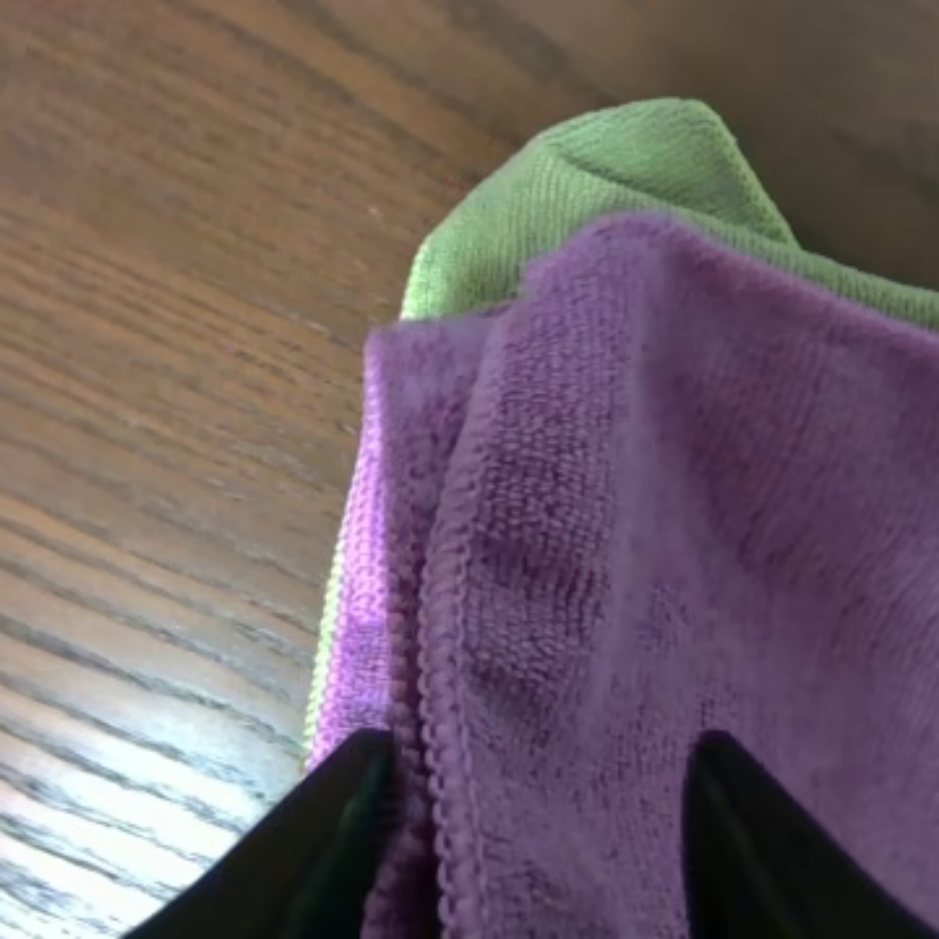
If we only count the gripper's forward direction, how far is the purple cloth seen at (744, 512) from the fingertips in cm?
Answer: 7.2 centimetres
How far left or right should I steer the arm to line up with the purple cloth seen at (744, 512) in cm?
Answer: right by 4.1 centimetres
